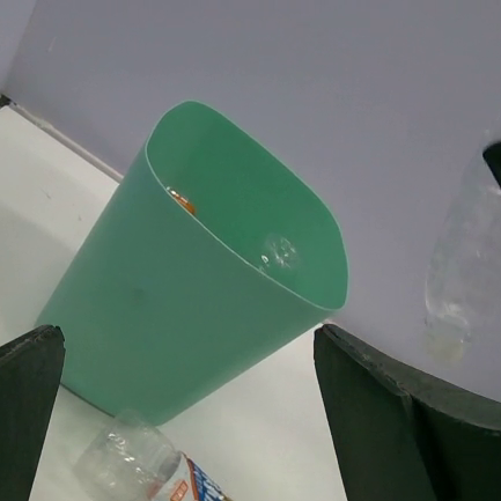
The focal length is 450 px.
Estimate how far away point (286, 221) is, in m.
0.499
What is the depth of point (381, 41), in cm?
60.5
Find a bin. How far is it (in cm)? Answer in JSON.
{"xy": [182, 290], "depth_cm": 33.4}
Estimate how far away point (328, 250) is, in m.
0.454
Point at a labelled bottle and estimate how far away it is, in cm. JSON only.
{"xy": [170, 492], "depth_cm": 39.2}
